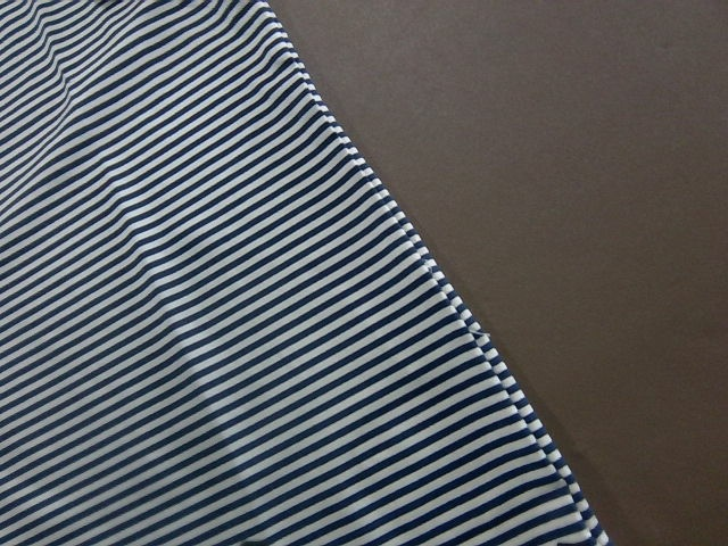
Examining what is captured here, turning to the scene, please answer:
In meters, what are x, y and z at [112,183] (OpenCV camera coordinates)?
(-0.128, -0.044, 0.265)

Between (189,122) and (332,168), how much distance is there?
81 mm

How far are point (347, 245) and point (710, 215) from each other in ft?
0.473

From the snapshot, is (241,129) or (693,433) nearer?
(693,433)

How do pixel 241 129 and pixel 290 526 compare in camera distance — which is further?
pixel 241 129

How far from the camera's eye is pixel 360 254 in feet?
0.745

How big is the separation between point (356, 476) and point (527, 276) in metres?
0.106

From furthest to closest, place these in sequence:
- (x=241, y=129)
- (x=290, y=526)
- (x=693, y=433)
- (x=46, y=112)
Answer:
(x=46, y=112), (x=241, y=129), (x=290, y=526), (x=693, y=433)

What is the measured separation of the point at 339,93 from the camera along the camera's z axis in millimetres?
243

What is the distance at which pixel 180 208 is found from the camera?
252 mm

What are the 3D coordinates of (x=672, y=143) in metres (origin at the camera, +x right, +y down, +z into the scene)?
(0.123, -0.051, 0.210)

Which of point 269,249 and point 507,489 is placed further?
point 269,249

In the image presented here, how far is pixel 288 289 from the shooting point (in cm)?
23.2

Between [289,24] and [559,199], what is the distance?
0.152m

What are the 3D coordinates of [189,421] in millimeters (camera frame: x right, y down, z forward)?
(-78, 66, 232)

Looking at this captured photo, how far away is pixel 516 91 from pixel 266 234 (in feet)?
0.413

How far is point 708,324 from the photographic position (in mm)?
198

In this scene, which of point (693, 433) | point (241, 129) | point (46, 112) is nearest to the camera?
point (693, 433)

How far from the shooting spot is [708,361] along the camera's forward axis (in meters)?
0.196

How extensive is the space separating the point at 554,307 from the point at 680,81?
0.106 m

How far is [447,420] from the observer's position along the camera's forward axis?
0.210 m

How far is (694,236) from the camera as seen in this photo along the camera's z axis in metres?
0.203

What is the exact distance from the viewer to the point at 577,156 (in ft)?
0.711
